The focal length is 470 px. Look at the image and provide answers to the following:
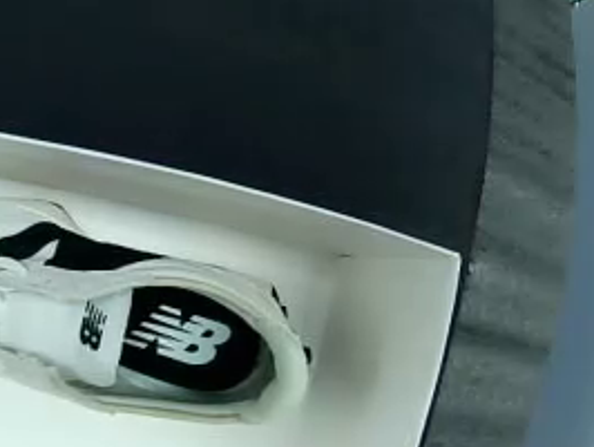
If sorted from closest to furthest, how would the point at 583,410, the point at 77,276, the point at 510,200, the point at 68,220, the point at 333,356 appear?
the point at 77,276 → the point at 68,220 → the point at 333,356 → the point at 510,200 → the point at 583,410

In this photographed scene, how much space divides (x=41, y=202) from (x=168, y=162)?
9.0cm

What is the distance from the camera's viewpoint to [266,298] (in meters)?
0.240

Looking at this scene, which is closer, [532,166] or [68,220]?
[68,220]

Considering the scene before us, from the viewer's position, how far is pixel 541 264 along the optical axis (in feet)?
1.328

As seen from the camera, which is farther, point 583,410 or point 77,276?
point 583,410

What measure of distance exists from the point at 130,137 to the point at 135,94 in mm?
32

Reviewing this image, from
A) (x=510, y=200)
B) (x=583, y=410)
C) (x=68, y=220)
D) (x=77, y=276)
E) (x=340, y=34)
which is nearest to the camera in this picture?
(x=77, y=276)

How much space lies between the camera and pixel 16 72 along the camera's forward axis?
0.287 metres

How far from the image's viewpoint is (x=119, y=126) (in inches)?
12.02

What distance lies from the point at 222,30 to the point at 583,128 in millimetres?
390

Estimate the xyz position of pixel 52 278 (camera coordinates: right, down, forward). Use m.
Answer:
(-0.117, 0.024, 0.204)

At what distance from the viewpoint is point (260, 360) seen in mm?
275

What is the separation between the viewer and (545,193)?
412mm

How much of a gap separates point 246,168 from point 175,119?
0.199ft

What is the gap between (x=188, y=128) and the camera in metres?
0.319

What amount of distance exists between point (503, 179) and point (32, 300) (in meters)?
0.377

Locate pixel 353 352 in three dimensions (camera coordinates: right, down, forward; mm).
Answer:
(36, 77, 279)

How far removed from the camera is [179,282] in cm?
22.8

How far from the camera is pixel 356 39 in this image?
0.362m

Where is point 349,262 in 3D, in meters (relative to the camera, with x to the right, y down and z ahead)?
(0.036, 0.026, 0.322)

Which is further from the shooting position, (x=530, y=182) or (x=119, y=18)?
(x=530, y=182)

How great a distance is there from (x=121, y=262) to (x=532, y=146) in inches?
14.90
